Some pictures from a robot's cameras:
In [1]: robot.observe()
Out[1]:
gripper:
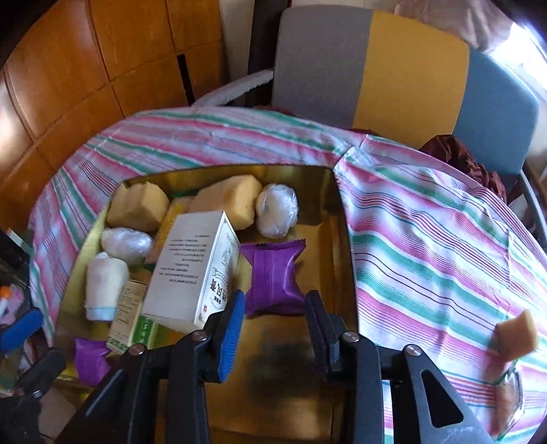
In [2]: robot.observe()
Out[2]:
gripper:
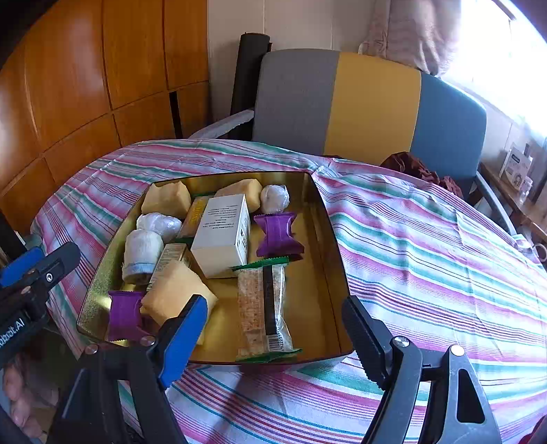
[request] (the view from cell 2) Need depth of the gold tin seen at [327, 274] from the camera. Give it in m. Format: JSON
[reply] {"answer_m": 0.243}
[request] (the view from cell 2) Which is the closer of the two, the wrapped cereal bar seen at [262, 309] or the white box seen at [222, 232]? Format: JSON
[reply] {"answer": "wrapped cereal bar"}
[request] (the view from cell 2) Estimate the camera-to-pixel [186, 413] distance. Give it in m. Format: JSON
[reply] {"answer_m": 0.126}
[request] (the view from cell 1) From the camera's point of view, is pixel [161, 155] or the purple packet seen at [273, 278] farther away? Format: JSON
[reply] {"answer": "pixel [161, 155]"}
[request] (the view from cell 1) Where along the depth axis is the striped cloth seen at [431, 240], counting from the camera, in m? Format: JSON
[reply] {"answer_m": 0.214}
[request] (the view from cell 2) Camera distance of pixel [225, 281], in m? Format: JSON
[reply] {"answer_m": 0.246}
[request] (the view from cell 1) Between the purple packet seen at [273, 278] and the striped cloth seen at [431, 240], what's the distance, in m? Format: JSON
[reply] {"answer_m": 0.208}
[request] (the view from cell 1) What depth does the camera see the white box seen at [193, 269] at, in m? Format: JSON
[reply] {"answer_m": 0.145}
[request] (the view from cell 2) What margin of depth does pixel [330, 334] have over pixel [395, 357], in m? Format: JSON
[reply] {"answer_m": 0.136}
